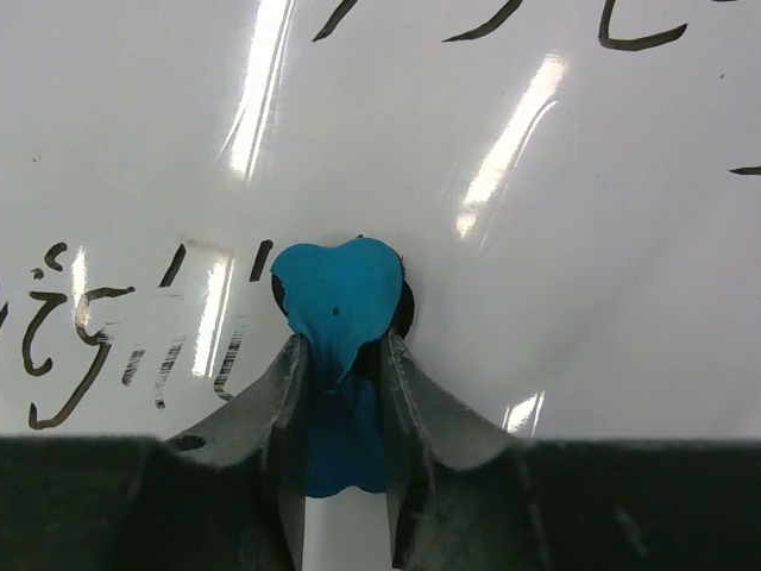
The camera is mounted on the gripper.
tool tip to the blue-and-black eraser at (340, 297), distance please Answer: Close to 18 millimetres.
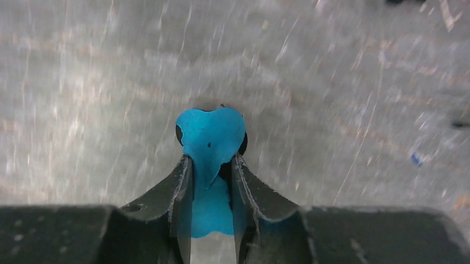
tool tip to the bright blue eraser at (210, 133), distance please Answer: Close to 21 millimetres.
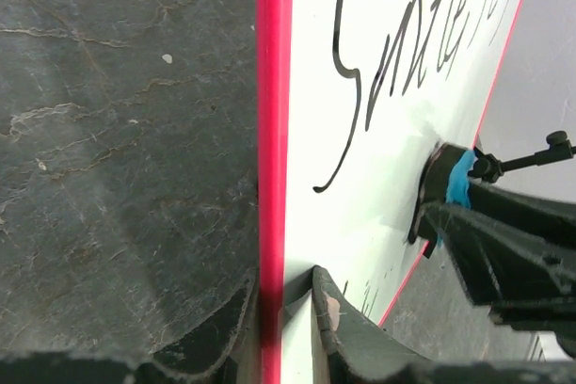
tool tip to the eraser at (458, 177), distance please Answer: Close to 158 millimetres.
